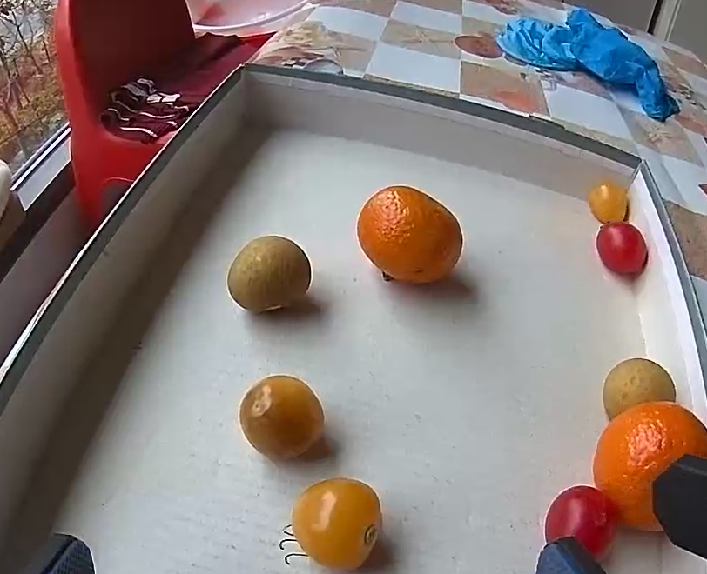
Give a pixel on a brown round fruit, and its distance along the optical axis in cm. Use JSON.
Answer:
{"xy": [270, 274], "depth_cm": 16.7}

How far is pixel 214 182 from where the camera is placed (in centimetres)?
23.2

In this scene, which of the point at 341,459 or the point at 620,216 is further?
the point at 620,216

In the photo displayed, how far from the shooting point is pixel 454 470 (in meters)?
0.150

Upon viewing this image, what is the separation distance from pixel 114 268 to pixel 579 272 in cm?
18.6

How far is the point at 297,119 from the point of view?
267mm

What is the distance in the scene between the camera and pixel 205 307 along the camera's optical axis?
18.4cm

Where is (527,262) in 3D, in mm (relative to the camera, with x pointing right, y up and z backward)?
(73, 12, -220)

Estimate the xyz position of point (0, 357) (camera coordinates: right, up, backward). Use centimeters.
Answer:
(-58.3, -9.5, -74.7)

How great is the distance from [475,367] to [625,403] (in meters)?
0.053

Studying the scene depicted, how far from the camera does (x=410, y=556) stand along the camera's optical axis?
130mm

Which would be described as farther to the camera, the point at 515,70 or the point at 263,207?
the point at 515,70

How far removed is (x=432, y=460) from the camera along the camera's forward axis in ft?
0.496

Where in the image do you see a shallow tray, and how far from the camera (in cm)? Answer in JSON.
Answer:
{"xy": [443, 110], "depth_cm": 25.0}

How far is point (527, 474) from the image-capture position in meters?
0.151

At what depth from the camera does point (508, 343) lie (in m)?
0.187

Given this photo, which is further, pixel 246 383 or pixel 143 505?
pixel 246 383

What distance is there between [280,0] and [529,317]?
121.8cm

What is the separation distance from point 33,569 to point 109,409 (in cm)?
8.1
